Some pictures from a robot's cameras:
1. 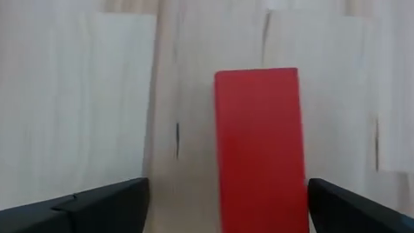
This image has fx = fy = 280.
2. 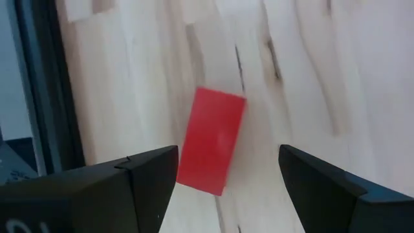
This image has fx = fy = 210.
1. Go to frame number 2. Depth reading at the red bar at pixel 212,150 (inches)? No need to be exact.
It's roughly 5 inches from the lens.
